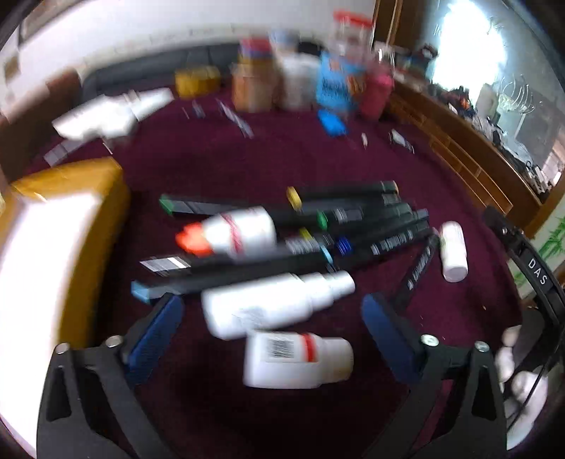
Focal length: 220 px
Query: How far off is the surface at column 210, row 118 from whoever took this picture in cm? Round it.
Result: 32 centimetres
Query: How far into the scene is the surface at column 409, row 319, counting from the camera in cm? Round it.
Result: 15 centimetres
Query: Depth of the surface at column 302, row 396 from the viewer in cm? Round it.
Result: 11 centimetres
Query: Need to know if the surface at column 429, row 255 is further from the camera than the surface at column 192, row 174. True or false?
Result: false
